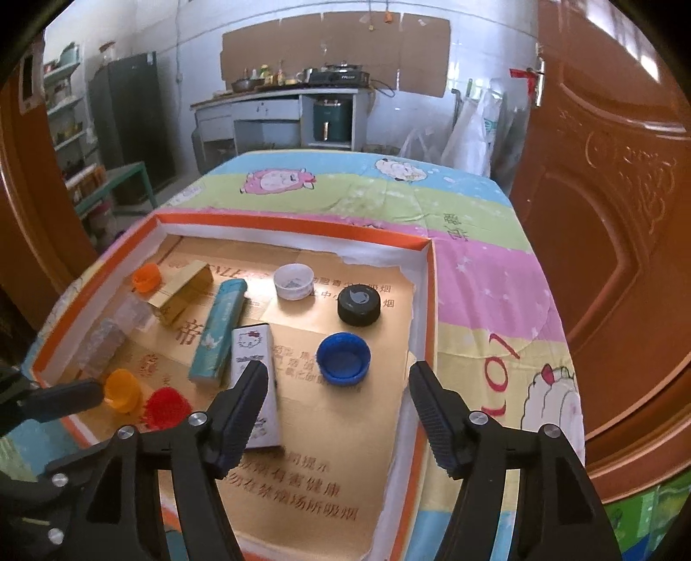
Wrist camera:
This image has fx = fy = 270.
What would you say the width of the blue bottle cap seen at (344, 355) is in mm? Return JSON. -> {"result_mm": 30}
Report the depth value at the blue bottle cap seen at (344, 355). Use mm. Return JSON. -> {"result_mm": 153}
